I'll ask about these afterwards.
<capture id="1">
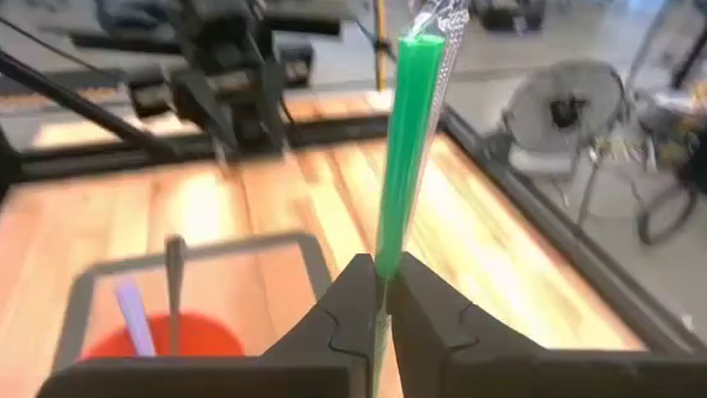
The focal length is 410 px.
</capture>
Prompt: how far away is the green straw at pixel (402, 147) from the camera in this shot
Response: That's 76 millimetres.

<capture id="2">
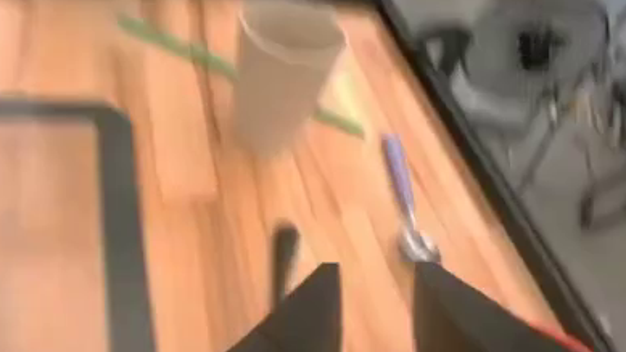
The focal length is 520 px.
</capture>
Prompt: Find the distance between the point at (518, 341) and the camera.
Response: The depth is 68 millimetres.

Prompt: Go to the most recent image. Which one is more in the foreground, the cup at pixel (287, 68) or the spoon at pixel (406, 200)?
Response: The cup is the nearer one.

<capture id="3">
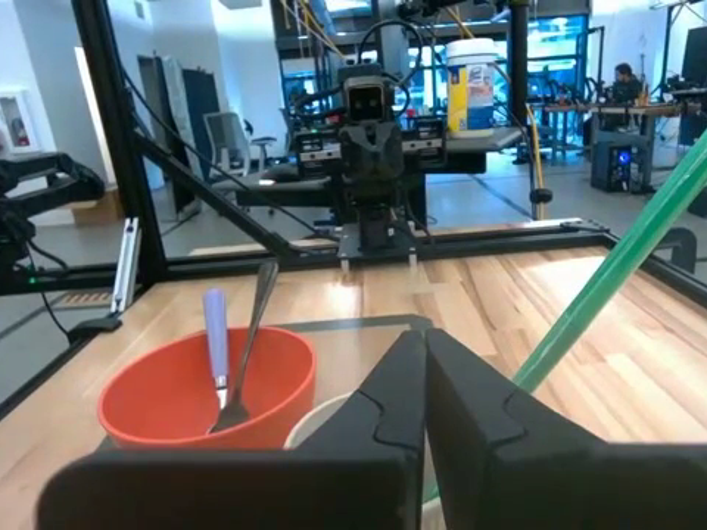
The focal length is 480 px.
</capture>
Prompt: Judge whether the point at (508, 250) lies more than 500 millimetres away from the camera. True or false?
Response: True

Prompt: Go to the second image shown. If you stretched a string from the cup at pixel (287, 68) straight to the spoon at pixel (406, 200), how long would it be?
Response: Straight line: 159 millimetres.

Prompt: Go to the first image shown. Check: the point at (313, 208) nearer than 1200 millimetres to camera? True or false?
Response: True

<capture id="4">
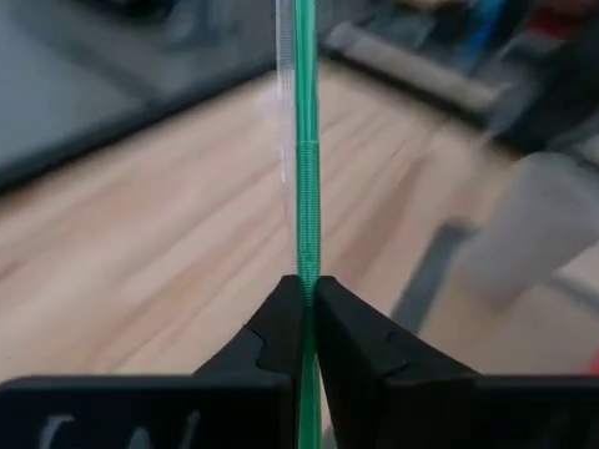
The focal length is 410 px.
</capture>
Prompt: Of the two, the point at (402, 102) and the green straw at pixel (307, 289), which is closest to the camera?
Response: The green straw at pixel (307, 289) is nearer.

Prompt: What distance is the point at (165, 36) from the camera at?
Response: The depth is 2597 millimetres.

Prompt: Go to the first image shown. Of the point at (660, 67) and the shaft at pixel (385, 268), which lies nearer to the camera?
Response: The shaft at pixel (385, 268) is in front.

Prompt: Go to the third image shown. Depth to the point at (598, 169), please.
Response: About 4592 millimetres.

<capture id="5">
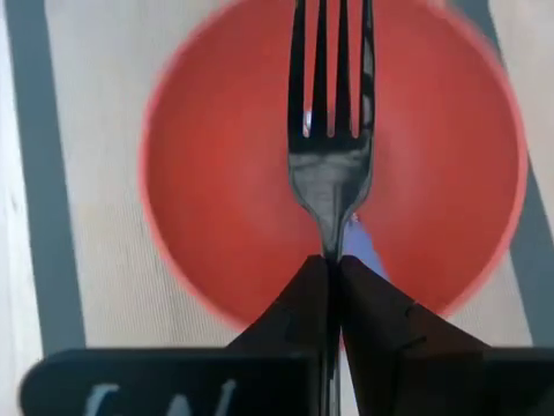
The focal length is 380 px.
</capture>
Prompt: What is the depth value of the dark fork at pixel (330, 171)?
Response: 104 millimetres or so.

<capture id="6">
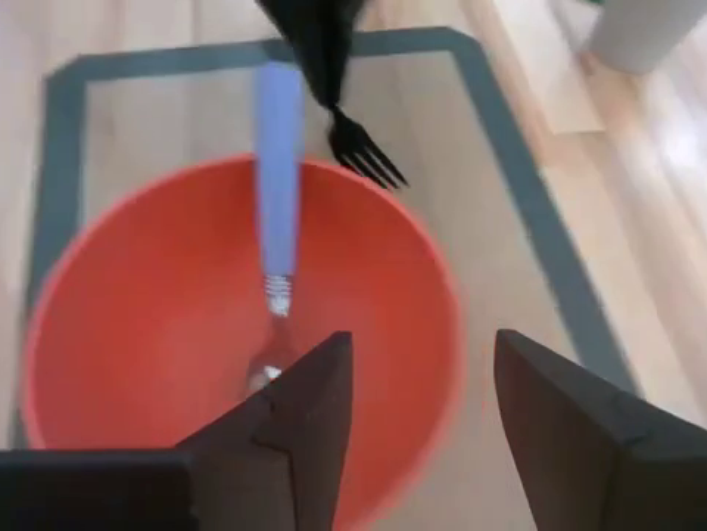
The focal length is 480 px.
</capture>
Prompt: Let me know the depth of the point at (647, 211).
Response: Somewhere near 286 millimetres.

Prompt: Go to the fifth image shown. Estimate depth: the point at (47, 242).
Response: Looks like 217 millimetres.

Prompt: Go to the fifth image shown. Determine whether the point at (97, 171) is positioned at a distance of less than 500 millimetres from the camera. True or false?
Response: True

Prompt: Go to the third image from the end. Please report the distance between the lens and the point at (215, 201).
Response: That's 362 millimetres.

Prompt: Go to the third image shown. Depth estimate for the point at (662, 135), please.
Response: Looks like 4483 millimetres.

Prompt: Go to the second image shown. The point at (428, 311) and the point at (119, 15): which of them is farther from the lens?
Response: The point at (119, 15), by depth.

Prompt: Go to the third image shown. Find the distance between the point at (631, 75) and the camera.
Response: Roughly 4548 millimetres from the viewpoint.

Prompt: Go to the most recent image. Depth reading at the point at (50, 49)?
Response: The depth is 327 millimetres.

